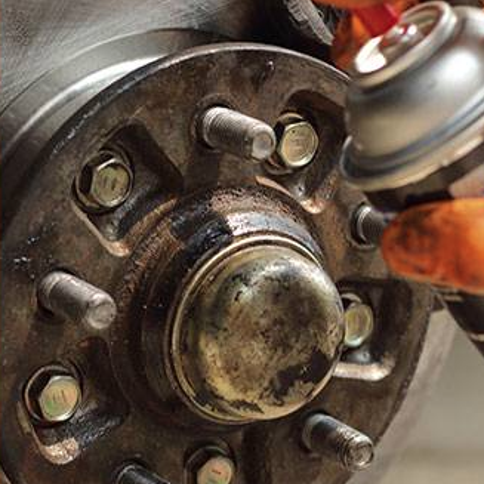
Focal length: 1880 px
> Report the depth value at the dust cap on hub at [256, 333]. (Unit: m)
0.604 m
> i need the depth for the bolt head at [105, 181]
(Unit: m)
0.610 m
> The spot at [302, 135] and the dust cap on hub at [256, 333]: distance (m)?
0.084 m
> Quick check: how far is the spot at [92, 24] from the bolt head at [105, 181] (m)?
0.058 m
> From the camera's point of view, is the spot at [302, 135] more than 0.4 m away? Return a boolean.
true
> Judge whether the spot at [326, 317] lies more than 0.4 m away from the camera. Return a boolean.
true
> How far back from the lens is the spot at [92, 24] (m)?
0.631 m
